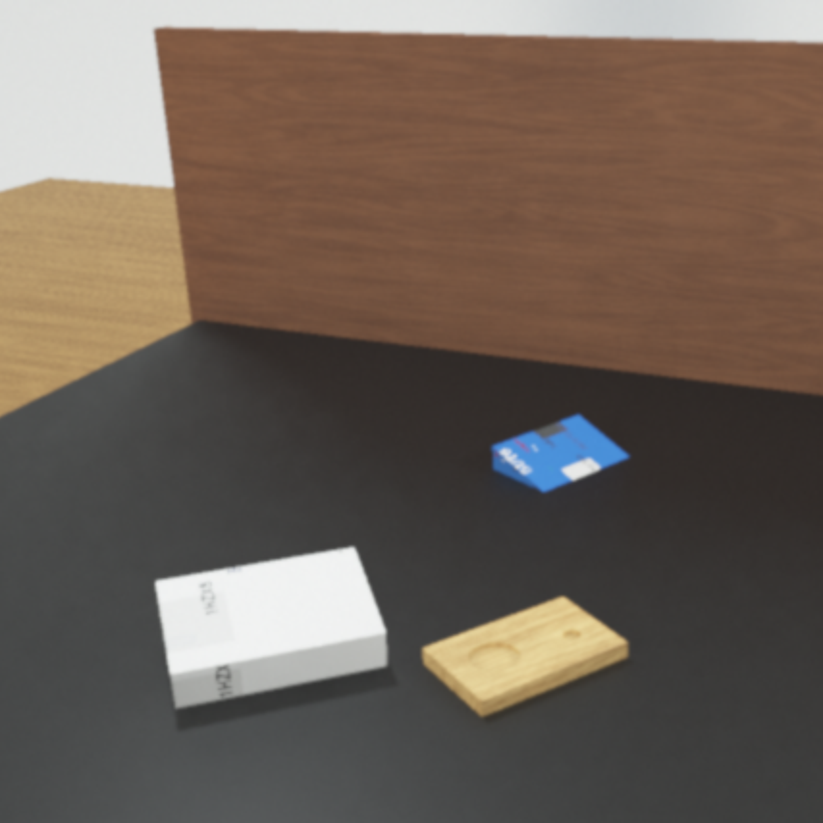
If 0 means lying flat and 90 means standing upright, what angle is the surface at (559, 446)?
18°.

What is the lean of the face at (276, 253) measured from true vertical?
0°.

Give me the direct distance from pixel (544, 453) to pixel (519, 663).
30.8 cm.

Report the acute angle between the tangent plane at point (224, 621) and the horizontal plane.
10°.

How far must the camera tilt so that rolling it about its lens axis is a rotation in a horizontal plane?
68°.

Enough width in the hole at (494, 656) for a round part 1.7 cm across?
Yes.

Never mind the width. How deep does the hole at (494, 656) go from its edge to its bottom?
0.3 cm.

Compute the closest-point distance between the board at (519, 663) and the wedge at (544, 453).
18.2 cm.

